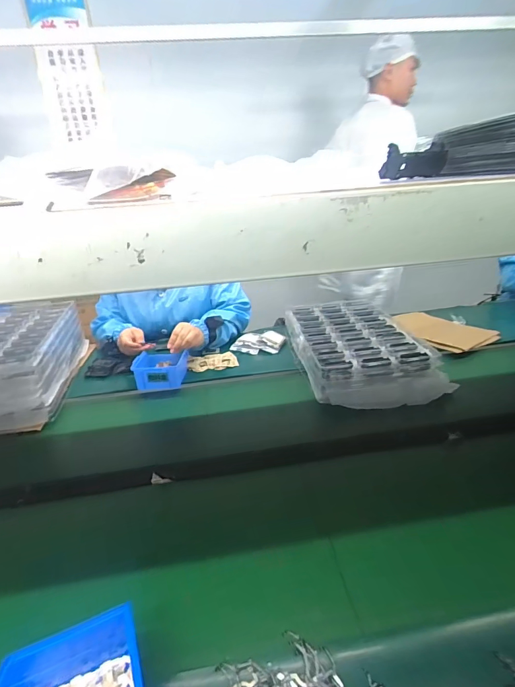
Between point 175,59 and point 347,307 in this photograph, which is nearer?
point 347,307

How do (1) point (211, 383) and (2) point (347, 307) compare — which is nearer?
(1) point (211, 383)

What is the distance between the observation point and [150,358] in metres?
1.03

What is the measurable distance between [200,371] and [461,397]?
0.64m

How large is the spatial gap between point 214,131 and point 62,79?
0.76m

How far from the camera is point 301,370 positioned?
1002 millimetres

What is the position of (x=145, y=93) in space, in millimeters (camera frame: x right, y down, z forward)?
(-574, -1282, 1949)

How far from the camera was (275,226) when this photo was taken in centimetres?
23.9

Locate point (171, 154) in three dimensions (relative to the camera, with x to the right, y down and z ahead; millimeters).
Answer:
(-485, -1064, 2137)

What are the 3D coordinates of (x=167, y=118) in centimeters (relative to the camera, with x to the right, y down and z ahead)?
(-47.9, -119.5, 202.0)

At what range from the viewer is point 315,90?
1.74 meters

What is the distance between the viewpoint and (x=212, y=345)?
1149mm

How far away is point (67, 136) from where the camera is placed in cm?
191.9

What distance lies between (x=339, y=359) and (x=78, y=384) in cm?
70.4

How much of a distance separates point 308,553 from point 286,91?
1970 mm

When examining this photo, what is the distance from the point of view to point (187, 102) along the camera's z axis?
1.96 m

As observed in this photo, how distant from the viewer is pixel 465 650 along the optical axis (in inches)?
15.68

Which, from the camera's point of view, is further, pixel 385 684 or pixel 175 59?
pixel 175 59

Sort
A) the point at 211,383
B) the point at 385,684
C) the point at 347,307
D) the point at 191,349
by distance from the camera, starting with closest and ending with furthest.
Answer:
the point at 385,684 → the point at 211,383 → the point at 191,349 → the point at 347,307

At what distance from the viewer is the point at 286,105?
6.039 ft

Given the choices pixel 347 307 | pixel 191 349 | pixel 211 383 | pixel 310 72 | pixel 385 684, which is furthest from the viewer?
pixel 310 72

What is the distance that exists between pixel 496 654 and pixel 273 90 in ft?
6.95

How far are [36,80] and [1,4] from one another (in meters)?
0.31
